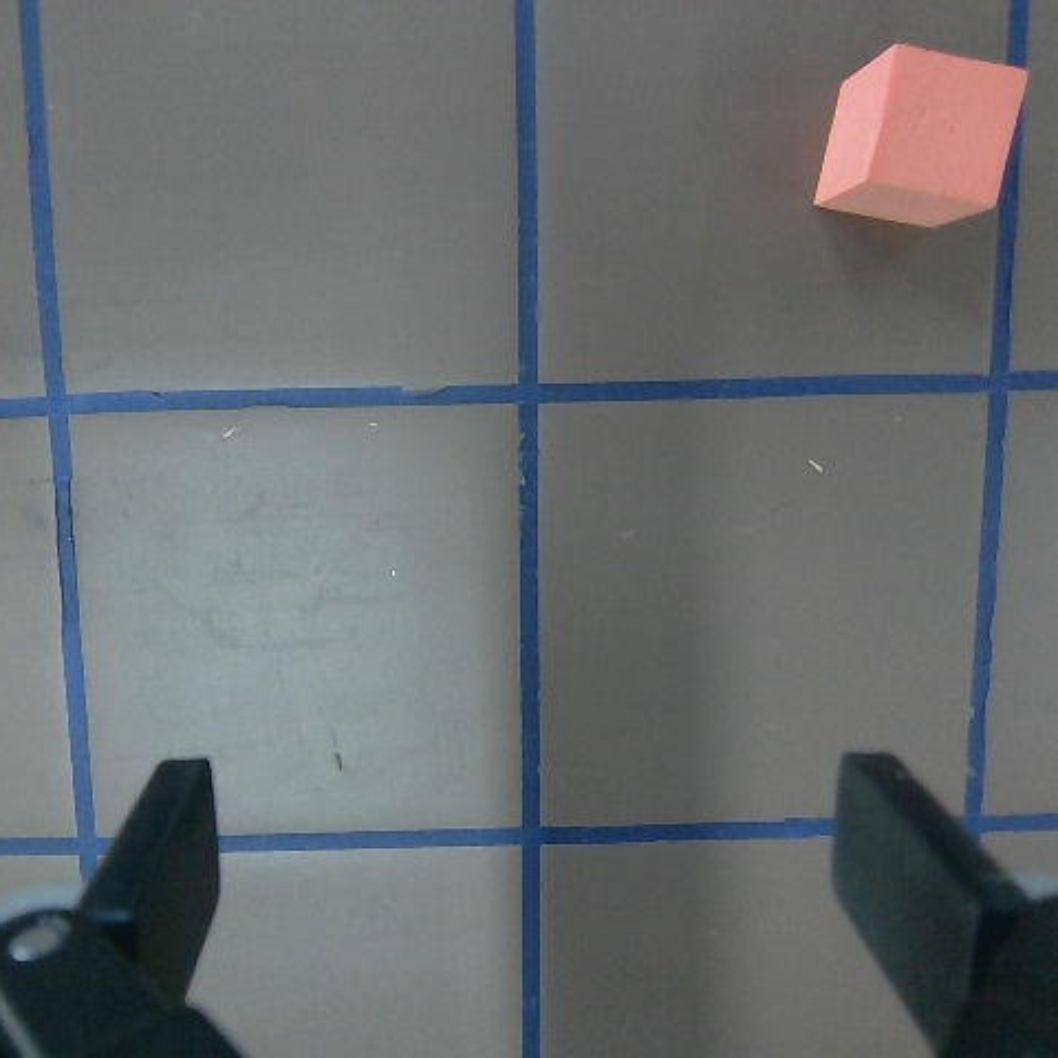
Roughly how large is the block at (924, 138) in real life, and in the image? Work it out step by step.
Real size ≈ 8.1 cm
Edge pixels: (833, 117), (1005, 157)
Size in the image = √((1005 - 833)² + (157 - 117)²) = 177 px
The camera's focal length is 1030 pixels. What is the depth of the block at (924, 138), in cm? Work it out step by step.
Distance = focal length · real size / size in the image = 1030 · 8.1 / 177 = 47.1 cm
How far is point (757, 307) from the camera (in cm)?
51.9
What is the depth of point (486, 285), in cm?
51.7
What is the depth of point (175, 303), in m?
0.52
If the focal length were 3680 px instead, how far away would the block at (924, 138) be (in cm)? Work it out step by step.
Distance = focal length · real size / size in the image = 3680 · 8.1 / 177 = 168.4 cm
